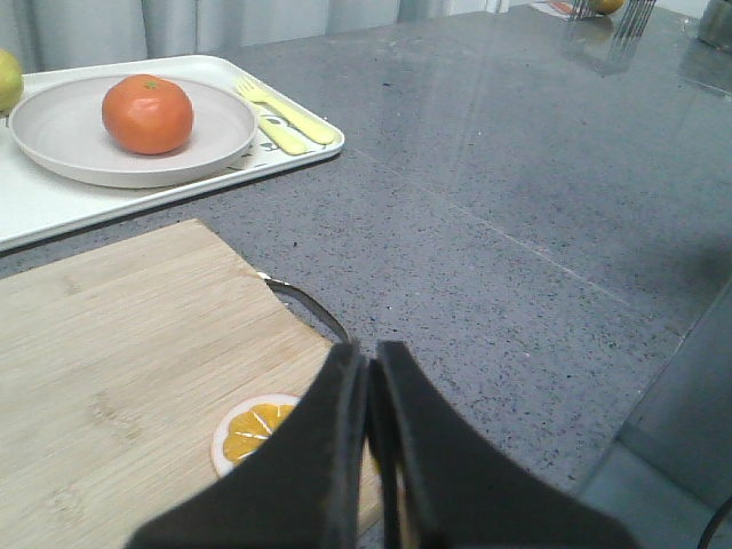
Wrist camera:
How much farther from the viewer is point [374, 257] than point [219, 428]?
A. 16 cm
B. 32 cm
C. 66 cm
A. 16 cm
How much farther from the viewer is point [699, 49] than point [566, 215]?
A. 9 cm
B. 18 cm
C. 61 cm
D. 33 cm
C. 61 cm
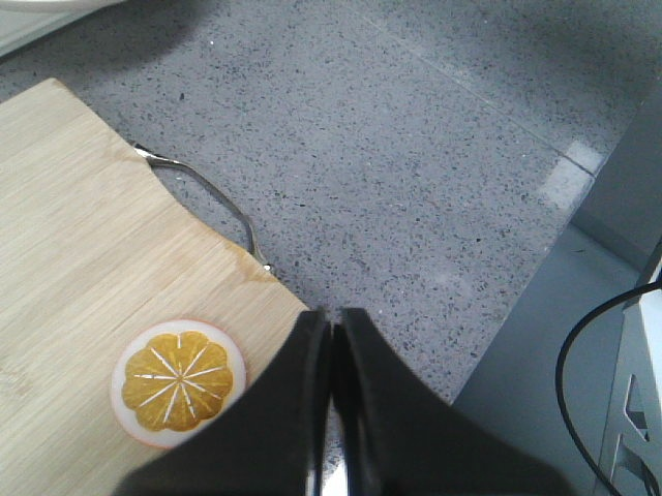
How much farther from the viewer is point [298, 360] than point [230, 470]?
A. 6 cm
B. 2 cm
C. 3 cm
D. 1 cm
C. 3 cm
